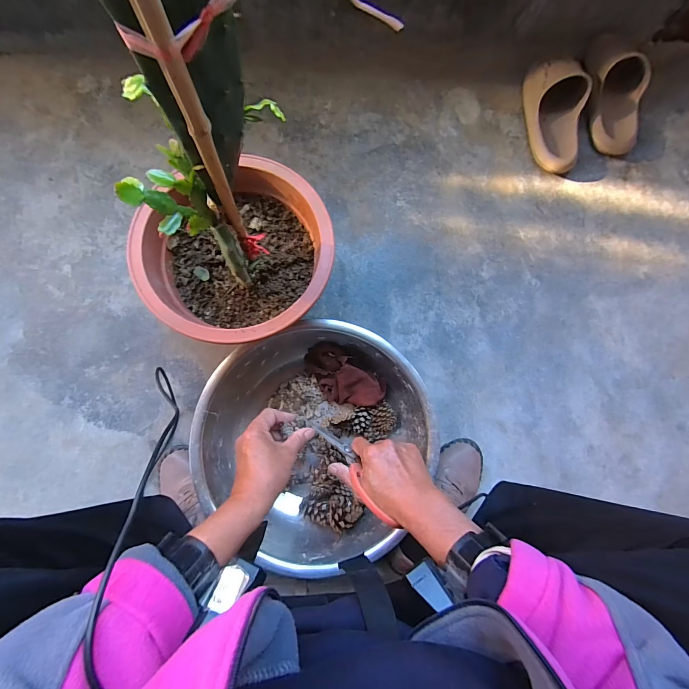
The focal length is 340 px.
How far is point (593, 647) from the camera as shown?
240 mm

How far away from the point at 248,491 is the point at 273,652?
6.78 inches

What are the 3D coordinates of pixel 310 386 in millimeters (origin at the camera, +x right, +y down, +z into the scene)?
(-64, 79, 631)

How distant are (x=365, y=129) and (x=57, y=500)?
91.2 cm

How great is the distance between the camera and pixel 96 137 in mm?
689

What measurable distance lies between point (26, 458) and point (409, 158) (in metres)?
0.917

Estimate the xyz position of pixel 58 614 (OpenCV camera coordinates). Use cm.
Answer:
(-20.4, 19.2, 23.9)

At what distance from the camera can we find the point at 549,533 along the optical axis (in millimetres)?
384

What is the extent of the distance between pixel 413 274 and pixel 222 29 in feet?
1.692

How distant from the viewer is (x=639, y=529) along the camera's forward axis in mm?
330

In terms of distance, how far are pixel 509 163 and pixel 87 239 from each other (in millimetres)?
869

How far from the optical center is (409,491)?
37.6 centimetres

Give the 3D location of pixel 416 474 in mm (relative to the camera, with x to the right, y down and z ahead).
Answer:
(84, 152, 392)

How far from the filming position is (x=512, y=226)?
0.695 meters

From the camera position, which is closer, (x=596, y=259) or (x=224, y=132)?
(x=224, y=132)

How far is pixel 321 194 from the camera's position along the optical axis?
2.292 feet

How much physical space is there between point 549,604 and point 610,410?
0.522m

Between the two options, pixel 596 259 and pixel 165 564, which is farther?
pixel 596 259

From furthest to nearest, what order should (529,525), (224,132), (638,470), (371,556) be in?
(638,470)
(371,556)
(529,525)
(224,132)

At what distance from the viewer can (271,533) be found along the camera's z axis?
1.777 ft

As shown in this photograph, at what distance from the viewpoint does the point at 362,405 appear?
592mm

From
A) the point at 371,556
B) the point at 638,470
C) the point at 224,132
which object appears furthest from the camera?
the point at 638,470

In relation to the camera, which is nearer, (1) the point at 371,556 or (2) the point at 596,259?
(1) the point at 371,556
